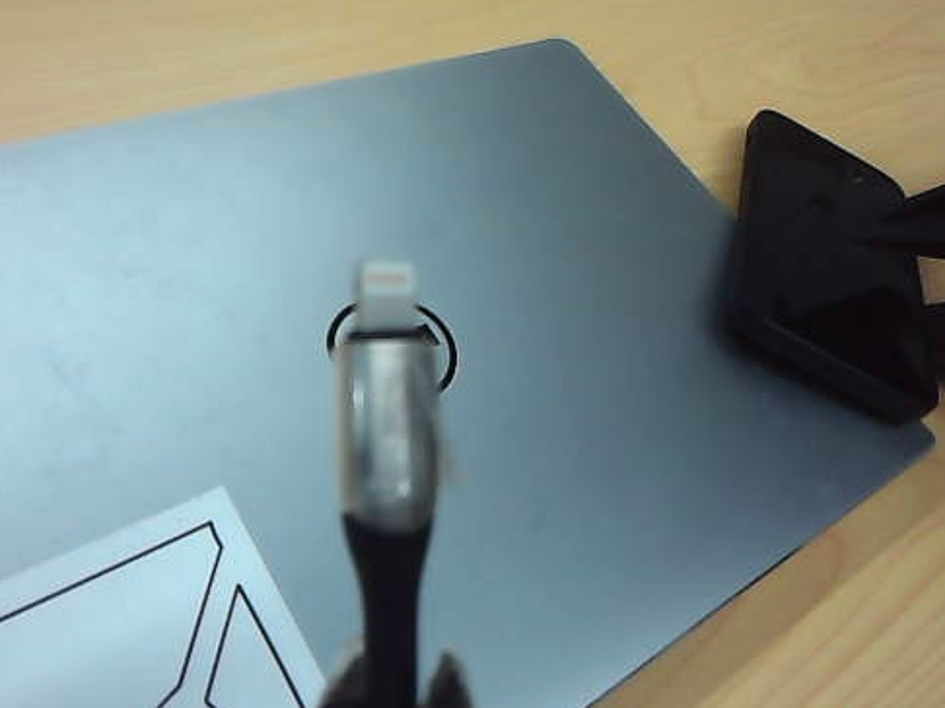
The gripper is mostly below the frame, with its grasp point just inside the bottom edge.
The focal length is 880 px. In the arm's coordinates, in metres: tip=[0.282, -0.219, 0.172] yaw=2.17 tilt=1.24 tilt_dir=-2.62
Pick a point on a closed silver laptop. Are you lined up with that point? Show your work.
Closed silver laptop: pixel (238, 312)
Going straight down, the gripper lands: below the picture
Error right in the picture ≈ -0.042 m
Error up in the picture ≈ 0.141 m
Picture right, in the arm's axes = (cos(yaw), sin(yaw)) = (cos(2.17), sin(2.17)) = (-0.564, 0.826)
Picture up, in the arm's axes = (-sin(yaw), cos(yaw)) = (-0.826, -0.564)
Move = error right × picture right + error up × picture up = -0.042 × (-0.564, 0.826) + 0.141 × (-0.826, -0.564) = (-0.093, -0.114) m
Target = tip + move = (0.282, -0.219) + (-0.093, -0.114) = (0.189, -0.333) m
Distance to move = √((-0.093)² + (-0.114)²) = 0.147 m
Lined up (within 0.02 m)? 0.147 ≥ 0.02, so no
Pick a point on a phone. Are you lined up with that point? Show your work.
Phone: pixel (819, 263)
Going straight down, the gripper lands: below the picture
Error right in the picture ≈ 0.160 m
Error up in the picture ≈ 0.208 m
Picture right, in the arm's axes = (cos(yaw), sin(yaw)) = (cos(2.17), sin(2.17)) = (-0.564, 0.826)
Picture up, in the arm's axes = (-sin(yaw), cos(yaw)) = (-0.826, -0.564)
Move = error right × picture right + error up × picture up = 0.160 × (-0.564, 0.826) + 0.208 × (-0.826, -0.564) = (-0.262, 0.015) m
Target = tip + move = (0.282, -0.219) + (-0.262, 0.015) = (0.020, -0.204) m
Distance to move = √((-0.262)² + 0.015²) = 0.262 m
Lined up (within 0.02 m)? 0.262 ≥ 0.02, so no
